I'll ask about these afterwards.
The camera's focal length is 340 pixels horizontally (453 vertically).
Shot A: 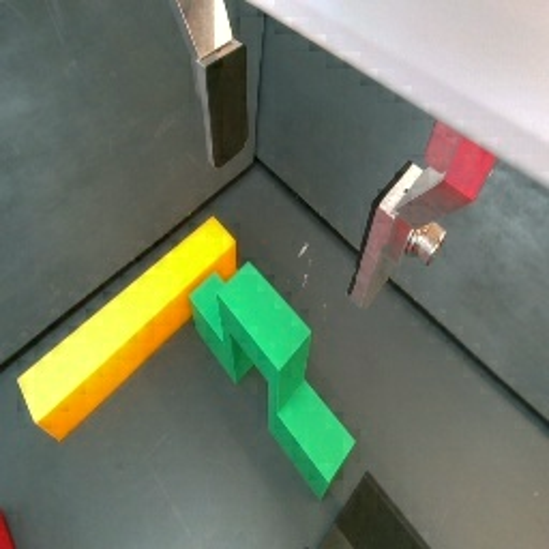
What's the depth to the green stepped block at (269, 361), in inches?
8.2

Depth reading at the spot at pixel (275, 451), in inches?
10.9

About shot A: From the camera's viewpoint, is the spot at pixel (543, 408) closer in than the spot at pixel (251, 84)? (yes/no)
yes

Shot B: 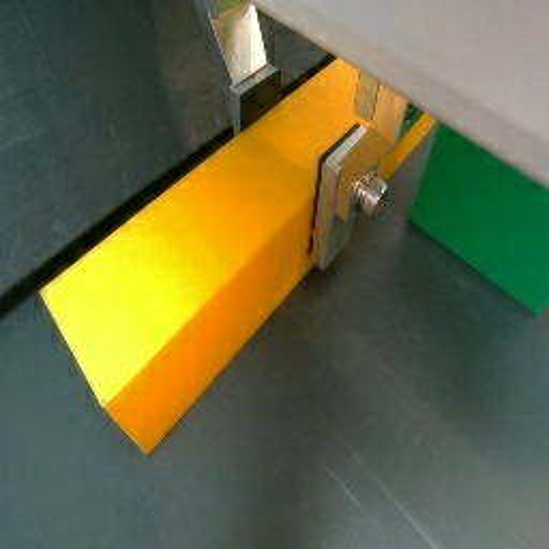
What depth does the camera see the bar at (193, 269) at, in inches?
3.8

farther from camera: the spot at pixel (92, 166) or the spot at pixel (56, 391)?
spot at pixel (92, 166)

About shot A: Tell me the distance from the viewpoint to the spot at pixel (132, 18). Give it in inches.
10.2

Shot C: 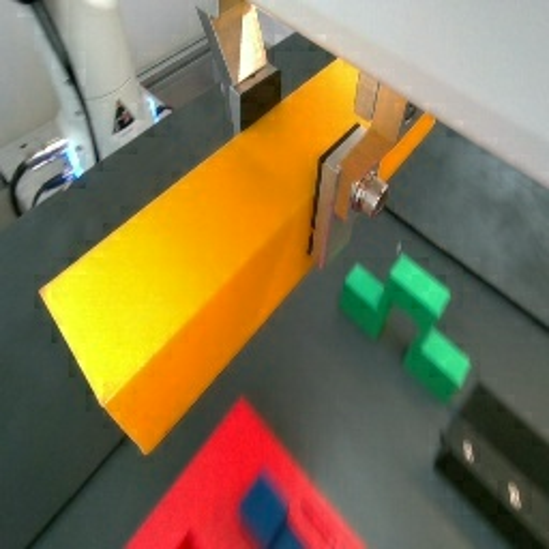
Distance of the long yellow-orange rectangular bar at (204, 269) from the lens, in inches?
4.4

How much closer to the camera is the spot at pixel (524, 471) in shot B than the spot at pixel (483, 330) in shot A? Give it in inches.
8.0

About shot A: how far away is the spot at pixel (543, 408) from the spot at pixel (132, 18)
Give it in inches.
16.6

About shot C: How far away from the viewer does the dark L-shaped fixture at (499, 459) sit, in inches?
14.7

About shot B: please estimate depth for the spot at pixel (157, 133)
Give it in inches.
6.4

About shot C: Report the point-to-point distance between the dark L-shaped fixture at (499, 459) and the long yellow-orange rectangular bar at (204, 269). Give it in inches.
16.3

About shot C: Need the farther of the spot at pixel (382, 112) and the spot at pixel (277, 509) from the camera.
spot at pixel (277, 509)

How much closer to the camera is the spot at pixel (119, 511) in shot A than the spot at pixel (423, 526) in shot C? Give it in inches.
3.6

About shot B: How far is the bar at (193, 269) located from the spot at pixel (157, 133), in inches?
3.5

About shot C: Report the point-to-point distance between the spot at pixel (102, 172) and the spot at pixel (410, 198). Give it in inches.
17.7

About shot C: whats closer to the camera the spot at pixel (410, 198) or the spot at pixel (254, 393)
spot at pixel (254, 393)

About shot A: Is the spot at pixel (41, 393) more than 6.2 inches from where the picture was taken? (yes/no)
yes

